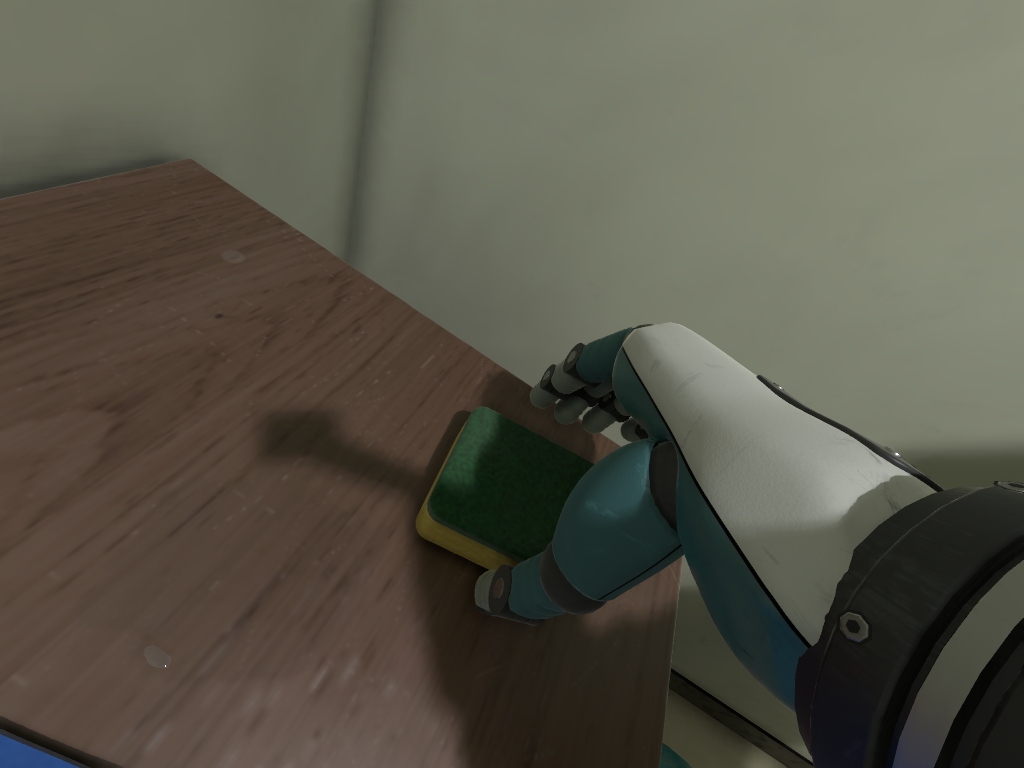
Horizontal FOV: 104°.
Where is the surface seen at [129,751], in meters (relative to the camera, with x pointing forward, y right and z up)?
(0.120, -0.115, -0.111)

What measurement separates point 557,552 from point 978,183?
0.392 metres

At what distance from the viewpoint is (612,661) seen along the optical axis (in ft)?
0.626

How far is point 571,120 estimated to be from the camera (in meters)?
0.347

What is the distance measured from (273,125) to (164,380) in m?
0.261

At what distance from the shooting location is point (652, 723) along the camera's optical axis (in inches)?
7.16

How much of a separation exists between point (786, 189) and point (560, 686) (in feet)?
1.231

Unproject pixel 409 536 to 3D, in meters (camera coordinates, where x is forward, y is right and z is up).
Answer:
(0.188, -0.048, -0.072)

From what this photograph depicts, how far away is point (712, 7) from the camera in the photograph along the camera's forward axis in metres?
0.273

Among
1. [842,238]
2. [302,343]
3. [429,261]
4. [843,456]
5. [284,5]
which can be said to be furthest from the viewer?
[429,261]

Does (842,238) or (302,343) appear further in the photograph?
(842,238)

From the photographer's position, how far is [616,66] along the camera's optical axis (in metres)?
0.313

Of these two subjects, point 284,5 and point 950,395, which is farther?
point 950,395

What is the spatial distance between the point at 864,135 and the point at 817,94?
0.044m

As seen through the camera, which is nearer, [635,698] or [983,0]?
[635,698]

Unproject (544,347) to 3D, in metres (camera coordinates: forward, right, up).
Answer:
(0.510, 0.041, 0.047)

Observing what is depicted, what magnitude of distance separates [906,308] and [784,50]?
226 mm

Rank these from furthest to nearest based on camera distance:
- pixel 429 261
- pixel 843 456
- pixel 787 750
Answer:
pixel 787 750 > pixel 429 261 > pixel 843 456

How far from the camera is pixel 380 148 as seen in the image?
435 millimetres

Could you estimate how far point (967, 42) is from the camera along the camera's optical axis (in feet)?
0.787

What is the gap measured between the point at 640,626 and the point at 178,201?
1.205 feet

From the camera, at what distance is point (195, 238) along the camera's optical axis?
0.782 feet

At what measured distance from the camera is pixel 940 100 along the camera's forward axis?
10.15 inches
